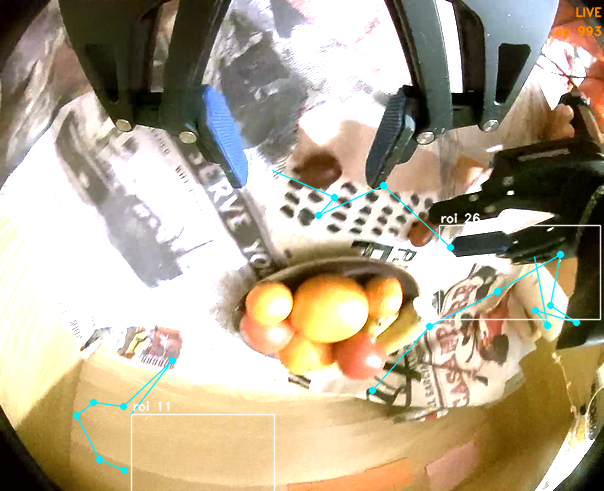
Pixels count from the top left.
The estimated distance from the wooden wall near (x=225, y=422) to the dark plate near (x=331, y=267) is 10.5 in.
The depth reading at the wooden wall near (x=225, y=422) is 9.1 in.
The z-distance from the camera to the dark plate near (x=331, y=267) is 6.8 in.
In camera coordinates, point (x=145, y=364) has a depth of 9.6 in.
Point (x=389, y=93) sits 4.3 in from the camera.
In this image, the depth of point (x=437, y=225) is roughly 5.7 in.
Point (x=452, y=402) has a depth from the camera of 8.6 in.
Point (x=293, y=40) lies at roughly 3.3 in from the camera.
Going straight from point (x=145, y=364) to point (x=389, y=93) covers 16.2 in.
